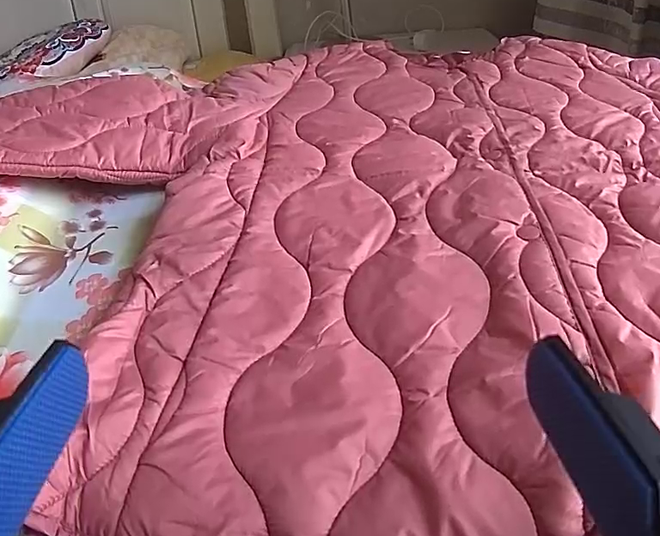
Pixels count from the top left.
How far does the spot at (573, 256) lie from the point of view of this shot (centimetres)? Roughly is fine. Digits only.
28
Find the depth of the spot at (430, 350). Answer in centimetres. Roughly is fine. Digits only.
24
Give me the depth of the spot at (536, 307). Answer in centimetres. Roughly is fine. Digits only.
25
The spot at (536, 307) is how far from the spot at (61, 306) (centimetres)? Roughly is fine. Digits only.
29
